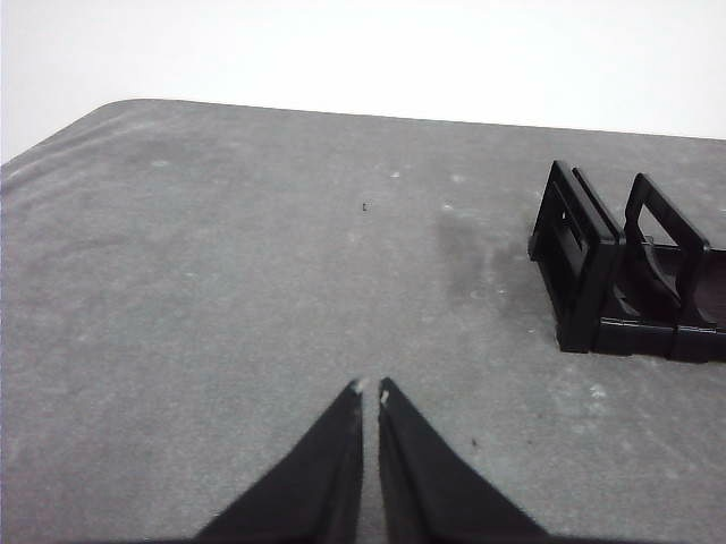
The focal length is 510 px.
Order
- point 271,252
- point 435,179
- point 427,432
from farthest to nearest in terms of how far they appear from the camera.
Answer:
point 435,179 > point 271,252 > point 427,432

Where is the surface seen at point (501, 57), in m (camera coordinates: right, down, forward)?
(0.168, -0.278, 0.667)

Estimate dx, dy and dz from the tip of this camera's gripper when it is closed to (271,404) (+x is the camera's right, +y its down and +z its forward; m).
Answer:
(-0.053, 0.039, 0.144)

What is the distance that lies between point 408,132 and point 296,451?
0.61m

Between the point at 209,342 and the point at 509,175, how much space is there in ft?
1.24

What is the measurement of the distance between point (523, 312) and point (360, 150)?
319mm

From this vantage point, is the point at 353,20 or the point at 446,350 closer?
the point at 446,350

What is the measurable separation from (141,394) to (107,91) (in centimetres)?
60.1

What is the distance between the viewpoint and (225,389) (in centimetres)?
27.4

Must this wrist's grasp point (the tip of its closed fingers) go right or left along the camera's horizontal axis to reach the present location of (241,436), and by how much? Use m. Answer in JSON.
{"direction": "left", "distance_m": 0.064}

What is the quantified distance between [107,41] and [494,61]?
0.51 metres

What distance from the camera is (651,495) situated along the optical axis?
0.773ft

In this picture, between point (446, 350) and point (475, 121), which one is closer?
point (446, 350)

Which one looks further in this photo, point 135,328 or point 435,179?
point 435,179

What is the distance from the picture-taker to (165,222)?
1.384 feet

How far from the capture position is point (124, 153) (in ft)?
1.78

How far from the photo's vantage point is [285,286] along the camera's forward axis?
357 millimetres

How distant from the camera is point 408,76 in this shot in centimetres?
68.5

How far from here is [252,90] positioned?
70.6 cm

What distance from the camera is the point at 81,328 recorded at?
0.31 meters

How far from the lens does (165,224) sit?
1.372 ft

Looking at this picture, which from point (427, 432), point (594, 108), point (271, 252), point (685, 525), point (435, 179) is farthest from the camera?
point (594, 108)

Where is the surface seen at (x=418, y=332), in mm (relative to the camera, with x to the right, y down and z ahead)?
(29, 38, 323)

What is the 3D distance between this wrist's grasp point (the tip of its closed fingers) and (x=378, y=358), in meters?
0.18

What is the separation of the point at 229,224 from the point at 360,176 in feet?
0.53

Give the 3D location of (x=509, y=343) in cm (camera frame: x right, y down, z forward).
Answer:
(8.6, 4.4, 31.9)

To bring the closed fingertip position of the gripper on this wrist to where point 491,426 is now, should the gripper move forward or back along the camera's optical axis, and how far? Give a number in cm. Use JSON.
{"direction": "forward", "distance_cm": 14.1}
